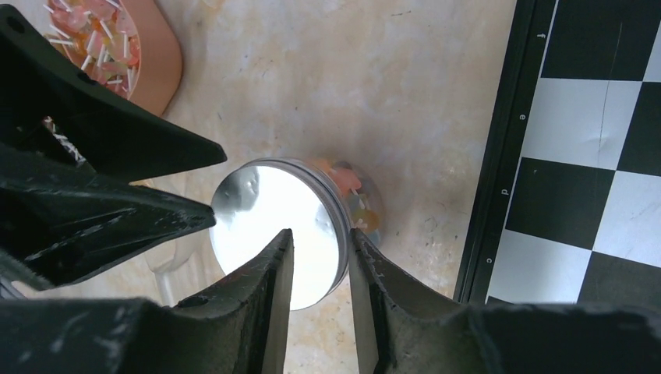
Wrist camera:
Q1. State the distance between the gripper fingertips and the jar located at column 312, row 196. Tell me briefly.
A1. About 0.8 in from the jar located at column 312, row 196.

